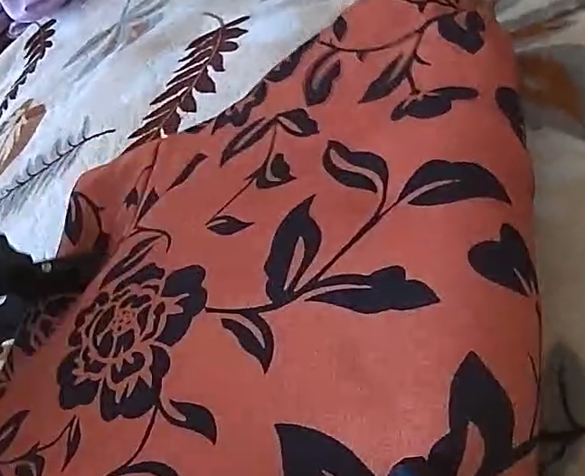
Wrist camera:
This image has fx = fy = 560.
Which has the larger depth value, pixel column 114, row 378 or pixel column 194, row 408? Pixel column 114, row 378
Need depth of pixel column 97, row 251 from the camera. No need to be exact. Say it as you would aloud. Twenty-six centimetres
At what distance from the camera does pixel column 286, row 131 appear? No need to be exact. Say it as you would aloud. Twenty-one centimetres
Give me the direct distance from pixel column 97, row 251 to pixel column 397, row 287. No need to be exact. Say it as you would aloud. Seventeen centimetres
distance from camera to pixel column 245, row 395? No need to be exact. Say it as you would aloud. Fifteen centimetres
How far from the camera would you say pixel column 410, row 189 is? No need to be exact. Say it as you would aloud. Sixteen centimetres
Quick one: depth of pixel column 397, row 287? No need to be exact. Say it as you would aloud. Fourteen centimetres
